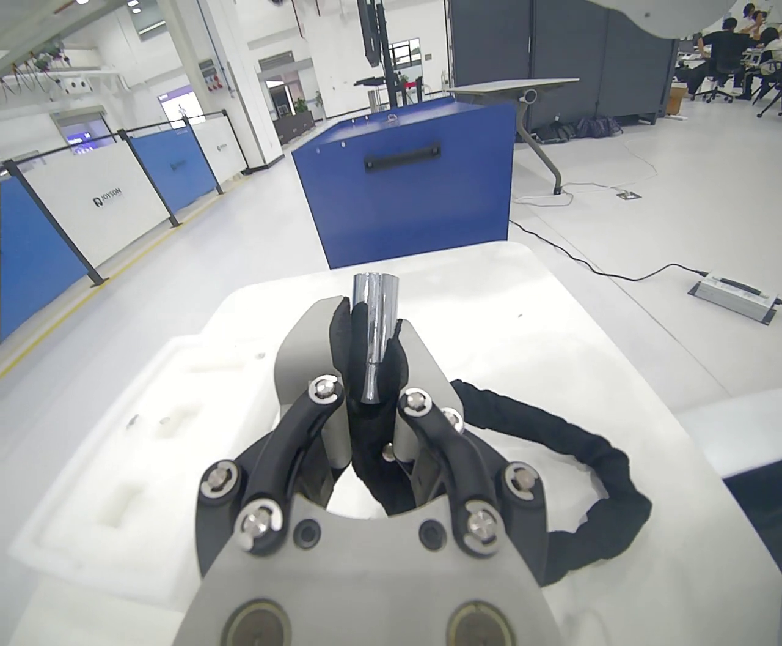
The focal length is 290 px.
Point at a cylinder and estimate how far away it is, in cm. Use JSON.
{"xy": [379, 290], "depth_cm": 12.2}
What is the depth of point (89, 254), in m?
2.72
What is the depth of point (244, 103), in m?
4.95
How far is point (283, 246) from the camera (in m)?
2.44
